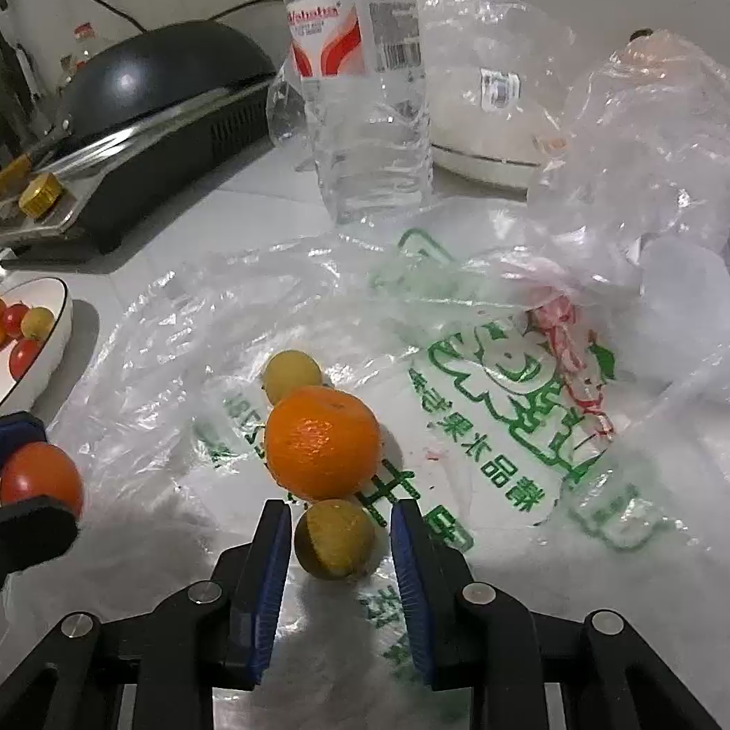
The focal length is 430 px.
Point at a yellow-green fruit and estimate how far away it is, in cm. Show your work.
Pixel: (332, 532)
Endpoints: (334, 499), (334, 579)
Apparent size = 579 - 499 = 80 px
Physical size ~ 2.4 cm
Depth = focal length * physical size / apparent size = 430 * 2.4 / 80 = 12.9 cm
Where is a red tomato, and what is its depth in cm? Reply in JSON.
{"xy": [36, 469], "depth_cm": 9.2}
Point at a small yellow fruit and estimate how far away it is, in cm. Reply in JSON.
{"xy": [36, 324], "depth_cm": 23.5}
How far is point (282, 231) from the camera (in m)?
0.288
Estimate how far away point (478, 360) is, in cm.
17.9
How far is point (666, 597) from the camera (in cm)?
9.8
